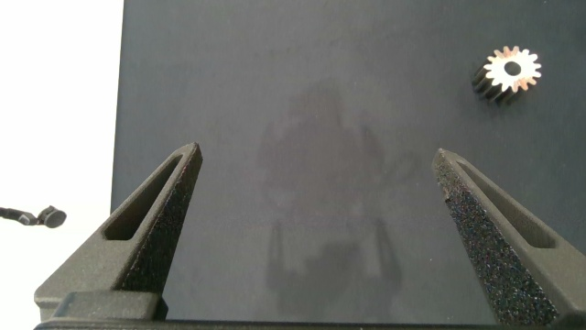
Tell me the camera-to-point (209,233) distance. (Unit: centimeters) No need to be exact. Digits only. 33
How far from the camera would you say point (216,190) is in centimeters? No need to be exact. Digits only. 34
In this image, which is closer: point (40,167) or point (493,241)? point (493,241)
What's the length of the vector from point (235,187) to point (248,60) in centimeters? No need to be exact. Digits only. 16
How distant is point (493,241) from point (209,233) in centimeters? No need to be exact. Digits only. 29
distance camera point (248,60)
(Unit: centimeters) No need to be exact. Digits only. 38
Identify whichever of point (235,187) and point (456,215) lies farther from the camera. point (235,187)
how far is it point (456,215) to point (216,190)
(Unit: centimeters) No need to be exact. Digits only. 28
